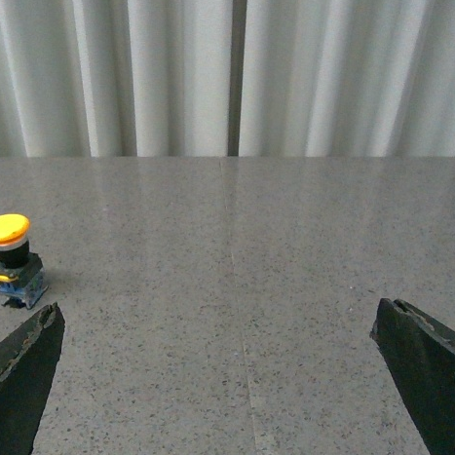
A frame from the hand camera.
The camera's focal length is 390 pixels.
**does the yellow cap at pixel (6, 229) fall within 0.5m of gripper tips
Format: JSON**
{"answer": true}

